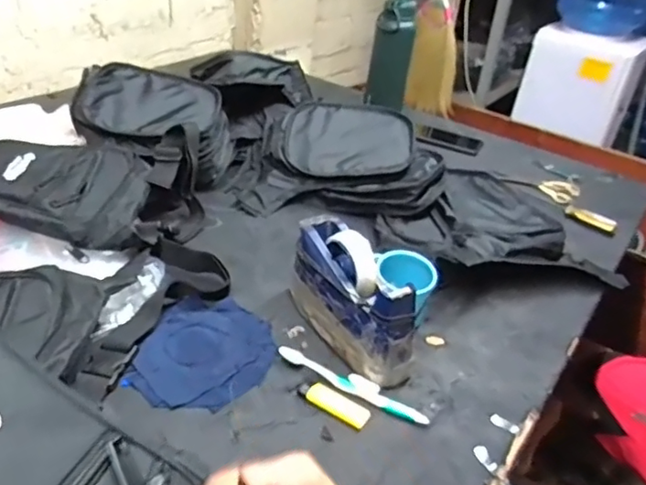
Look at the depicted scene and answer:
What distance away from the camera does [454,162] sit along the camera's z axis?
1.30 m

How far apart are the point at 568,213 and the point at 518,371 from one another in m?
0.44

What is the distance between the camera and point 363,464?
0.59 m

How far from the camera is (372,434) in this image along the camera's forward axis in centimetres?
61.4

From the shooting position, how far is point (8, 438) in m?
0.29

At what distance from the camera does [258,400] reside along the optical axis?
63.5cm

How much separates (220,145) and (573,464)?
52.23 inches

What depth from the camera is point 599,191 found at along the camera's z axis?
1221 mm

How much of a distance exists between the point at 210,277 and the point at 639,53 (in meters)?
1.68

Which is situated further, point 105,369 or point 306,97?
point 306,97

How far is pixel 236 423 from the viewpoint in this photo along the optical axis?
1.986 feet

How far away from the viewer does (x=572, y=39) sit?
175.0 centimetres

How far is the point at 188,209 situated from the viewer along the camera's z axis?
0.94m

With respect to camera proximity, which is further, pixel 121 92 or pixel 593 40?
pixel 593 40

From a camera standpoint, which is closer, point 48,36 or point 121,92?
point 121,92

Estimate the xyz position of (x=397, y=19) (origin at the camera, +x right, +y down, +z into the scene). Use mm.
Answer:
(152, -457, 1182)

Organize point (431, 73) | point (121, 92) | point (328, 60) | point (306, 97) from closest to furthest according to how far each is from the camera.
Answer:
point (121, 92)
point (306, 97)
point (431, 73)
point (328, 60)

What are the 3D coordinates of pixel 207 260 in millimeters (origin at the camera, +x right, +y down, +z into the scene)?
(-160, 24, 786)

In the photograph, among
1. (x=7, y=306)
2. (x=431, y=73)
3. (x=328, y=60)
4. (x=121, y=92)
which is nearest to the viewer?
(x=7, y=306)

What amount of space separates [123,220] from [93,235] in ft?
0.14

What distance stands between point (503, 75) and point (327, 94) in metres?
1.29

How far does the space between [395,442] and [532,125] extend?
5.435ft

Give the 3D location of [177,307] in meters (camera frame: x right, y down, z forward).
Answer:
(-0.185, 0.082, 0.725)
